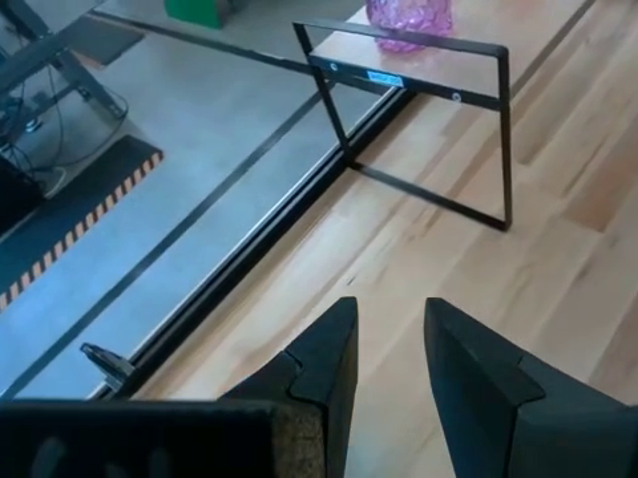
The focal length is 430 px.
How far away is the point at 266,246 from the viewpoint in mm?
481

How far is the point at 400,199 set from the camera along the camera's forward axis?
17.90 inches

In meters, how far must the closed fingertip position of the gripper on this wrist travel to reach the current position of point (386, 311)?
0.283

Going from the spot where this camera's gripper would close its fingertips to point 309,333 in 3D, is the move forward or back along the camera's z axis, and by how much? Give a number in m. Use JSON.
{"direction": "back", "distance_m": 0.026}

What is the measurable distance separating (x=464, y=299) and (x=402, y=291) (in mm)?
57

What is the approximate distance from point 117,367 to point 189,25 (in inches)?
141.11

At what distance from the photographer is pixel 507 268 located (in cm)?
36.2

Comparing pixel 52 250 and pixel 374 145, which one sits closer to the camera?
pixel 374 145

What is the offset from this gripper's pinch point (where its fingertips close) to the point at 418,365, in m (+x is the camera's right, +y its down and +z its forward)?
(0.061, 0.084, 0.236)

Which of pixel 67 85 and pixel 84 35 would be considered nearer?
pixel 67 85

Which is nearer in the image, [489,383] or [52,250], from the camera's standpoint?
[489,383]

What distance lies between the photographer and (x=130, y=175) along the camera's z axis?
238.7 cm

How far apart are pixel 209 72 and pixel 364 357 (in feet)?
9.271

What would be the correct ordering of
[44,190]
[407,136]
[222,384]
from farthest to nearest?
1. [44,190]
2. [407,136]
3. [222,384]

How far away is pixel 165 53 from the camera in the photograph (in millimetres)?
3270

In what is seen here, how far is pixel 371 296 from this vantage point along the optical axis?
39.8 centimetres

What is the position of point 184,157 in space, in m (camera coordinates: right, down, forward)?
(-0.703, -0.430, 2.340)

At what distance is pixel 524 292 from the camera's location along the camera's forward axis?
0.344 m

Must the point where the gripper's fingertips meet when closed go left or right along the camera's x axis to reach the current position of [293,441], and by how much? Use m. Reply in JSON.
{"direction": "left", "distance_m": 0.022}

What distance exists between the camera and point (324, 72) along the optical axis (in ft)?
1.325

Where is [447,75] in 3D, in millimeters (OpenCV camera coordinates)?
(95, -121, 309)

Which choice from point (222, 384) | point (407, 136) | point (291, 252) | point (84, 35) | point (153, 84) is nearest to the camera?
point (222, 384)

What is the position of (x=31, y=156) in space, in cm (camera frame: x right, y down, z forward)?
(-178.6, -51.7, 284.1)

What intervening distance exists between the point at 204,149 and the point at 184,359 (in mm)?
2021

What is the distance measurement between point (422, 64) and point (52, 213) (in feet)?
8.545

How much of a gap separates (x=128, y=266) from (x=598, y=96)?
1927mm

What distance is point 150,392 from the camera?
0.430m
